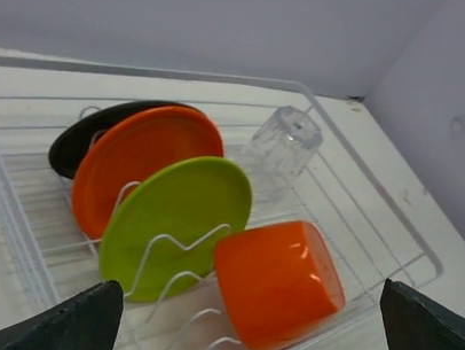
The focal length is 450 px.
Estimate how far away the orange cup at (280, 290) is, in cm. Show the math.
Actual size: about 9.6 cm
Edges: (258, 229), (299, 338)
Size in the image = sqrt((299 - 258)^2 + (338 - 229)^2) = 116 px
Distance = focal length * actual size / size in the image = 450 * 9.6 / 116 = 37.2 cm
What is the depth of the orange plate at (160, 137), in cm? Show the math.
Actual size: about 13.4 cm
Edges: (72, 205), (205, 116)
Size in the image = sqrt((205 - 72)^2 + (205 - 116)^2) = 160 px
Distance = focal length * actual size / size in the image = 450 * 13.4 / 160 = 37.7 cm
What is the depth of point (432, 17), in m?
0.888
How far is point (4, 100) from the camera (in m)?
0.469
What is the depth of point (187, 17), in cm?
62.8
